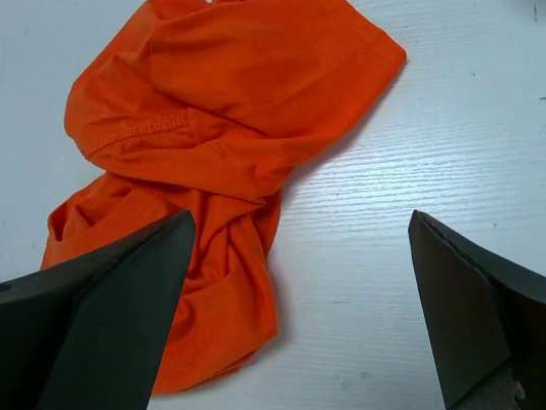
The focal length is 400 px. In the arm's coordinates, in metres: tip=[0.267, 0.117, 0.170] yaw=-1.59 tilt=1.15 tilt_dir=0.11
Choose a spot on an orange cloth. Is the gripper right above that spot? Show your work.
Orange cloth: pixel (198, 110)
Where the gripper would land: (368, 250)
Error right in the image ≈ -0.129 m
Error up in the image ≈ 0.110 m
Image right, in the arm's axes = (cos(yaw), sin(yaw)) = (cos(-1.59), sin(-1.59)) = (-0.019, -1.000)
Image up, in the arm's axes = (-sin(yaw), cos(yaw)) = (1.000, -0.019)
Move = error right × image right + error up × image up = -0.129 × (-0.019, -1.000) + 0.110 × (1.000, -0.019) = (0.112, 0.127) m
Goal = tip + move = (0.267, 0.117) + (0.112, 0.127) = (0.379, 0.244) m
Distance to move = √(0.112² + 0.127²) = 0.169 m
Lined up (within 0.02 m)? 0.169 ≥ 0.02, so no
